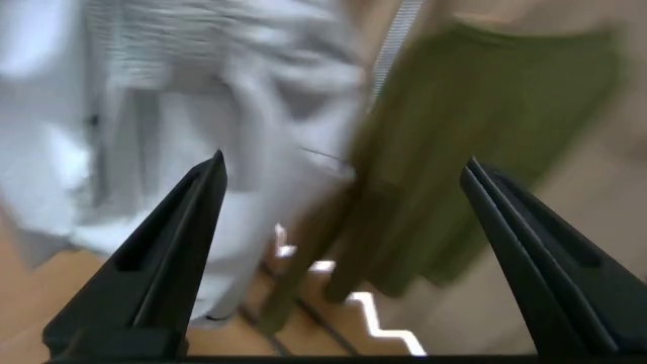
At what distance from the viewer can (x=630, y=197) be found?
1.969 feet

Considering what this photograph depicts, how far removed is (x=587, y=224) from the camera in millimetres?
662

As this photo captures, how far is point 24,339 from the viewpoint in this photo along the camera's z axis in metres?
0.787

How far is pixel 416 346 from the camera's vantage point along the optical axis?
1.054 m
